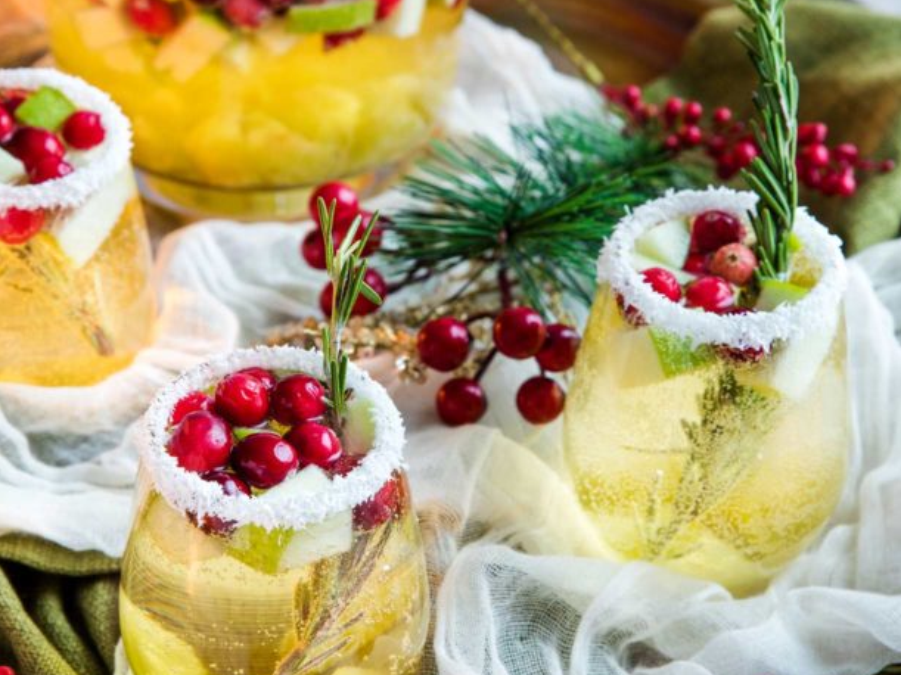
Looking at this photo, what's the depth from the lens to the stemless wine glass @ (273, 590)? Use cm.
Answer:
In camera coordinates, the stemless wine glass @ (273, 590) has a depth of 68.7 centimeters.
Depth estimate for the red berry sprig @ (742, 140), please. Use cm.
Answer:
Relative to the camera, the red berry sprig @ (742, 140) sits at a depth of 96.4 centimeters.
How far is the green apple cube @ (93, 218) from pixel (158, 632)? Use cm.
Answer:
The green apple cube @ (93, 218) and pixel (158, 632) sit about 16.6 centimeters from each other.
